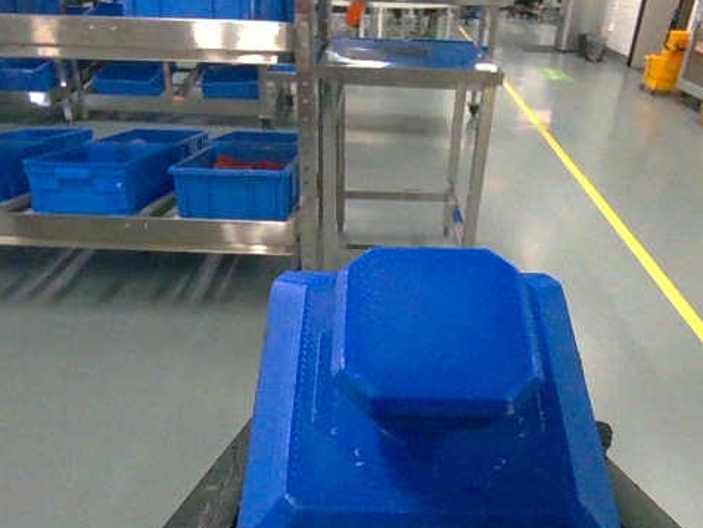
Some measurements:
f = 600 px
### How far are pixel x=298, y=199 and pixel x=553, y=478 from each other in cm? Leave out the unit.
191.0

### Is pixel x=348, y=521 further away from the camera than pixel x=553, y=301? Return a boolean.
false

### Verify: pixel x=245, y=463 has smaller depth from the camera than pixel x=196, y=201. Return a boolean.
true

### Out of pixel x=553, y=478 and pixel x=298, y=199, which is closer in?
pixel x=553, y=478

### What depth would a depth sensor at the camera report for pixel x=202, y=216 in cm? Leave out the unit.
183.4

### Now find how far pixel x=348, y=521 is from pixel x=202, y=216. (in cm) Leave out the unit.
183.7

